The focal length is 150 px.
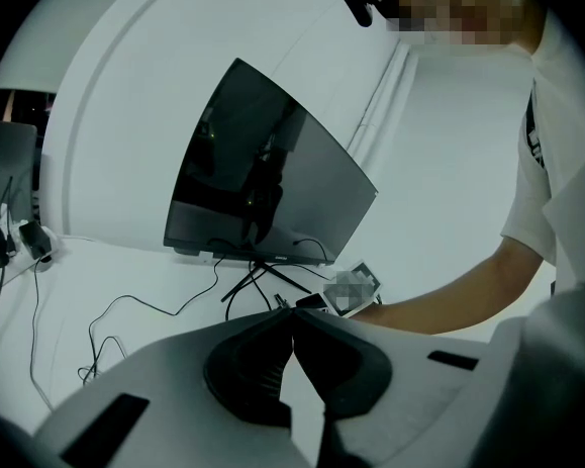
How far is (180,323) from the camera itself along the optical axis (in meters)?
0.223

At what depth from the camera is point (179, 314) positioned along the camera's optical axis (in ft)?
0.781

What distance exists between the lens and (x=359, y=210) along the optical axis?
55.2cm

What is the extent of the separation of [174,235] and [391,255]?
3.330 feet

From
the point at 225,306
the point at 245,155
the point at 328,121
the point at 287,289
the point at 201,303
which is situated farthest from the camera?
the point at 328,121

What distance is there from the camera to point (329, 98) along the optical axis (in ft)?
1.731

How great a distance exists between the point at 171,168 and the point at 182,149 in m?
0.062

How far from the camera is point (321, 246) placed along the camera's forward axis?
0.541 metres

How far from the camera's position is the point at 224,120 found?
8.08 inches

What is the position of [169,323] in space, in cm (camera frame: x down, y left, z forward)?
(16.6, 22.7, 21.0)

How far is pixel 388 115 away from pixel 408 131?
17.4 centimetres

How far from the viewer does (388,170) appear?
0.852 m

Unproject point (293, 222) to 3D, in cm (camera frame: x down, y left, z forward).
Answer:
(-3.0, -0.3, 40.7)

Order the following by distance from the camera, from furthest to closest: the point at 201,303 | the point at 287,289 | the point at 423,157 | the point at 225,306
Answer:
the point at 423,157
the point at 287,289
the point at 225,306
the point at 201,303

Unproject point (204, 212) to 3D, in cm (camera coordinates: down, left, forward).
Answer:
(-4.1, 16.9, 26.9)

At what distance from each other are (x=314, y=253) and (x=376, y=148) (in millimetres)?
788

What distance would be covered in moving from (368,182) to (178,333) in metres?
0.659

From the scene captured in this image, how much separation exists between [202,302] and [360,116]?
3.448 ft

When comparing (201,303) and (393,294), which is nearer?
(201,303)

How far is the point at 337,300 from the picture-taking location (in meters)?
0.228

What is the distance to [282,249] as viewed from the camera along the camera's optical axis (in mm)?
439

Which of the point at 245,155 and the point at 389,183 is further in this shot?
the point at 389,183
